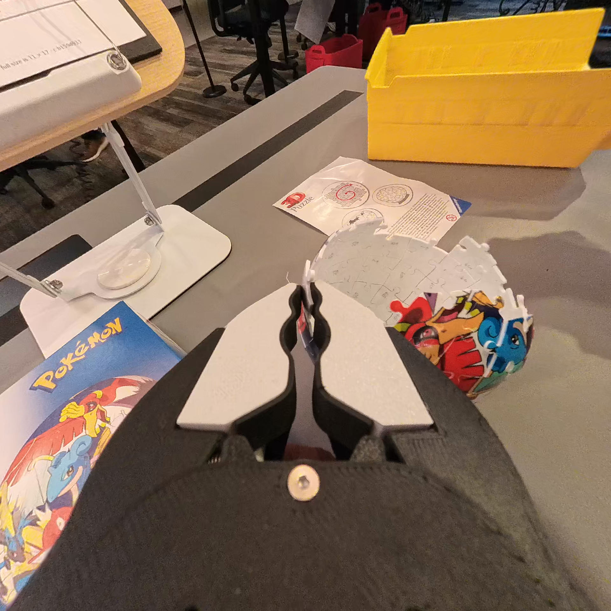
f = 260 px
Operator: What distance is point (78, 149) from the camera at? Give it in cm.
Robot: 224.2cm
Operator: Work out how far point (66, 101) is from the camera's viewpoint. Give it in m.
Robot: 0.173m
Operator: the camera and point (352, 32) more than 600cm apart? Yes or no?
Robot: No
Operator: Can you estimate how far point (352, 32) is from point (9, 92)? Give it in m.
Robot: 3.566m
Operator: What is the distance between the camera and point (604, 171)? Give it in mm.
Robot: 320mm
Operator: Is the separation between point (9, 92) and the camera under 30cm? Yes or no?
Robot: Yes
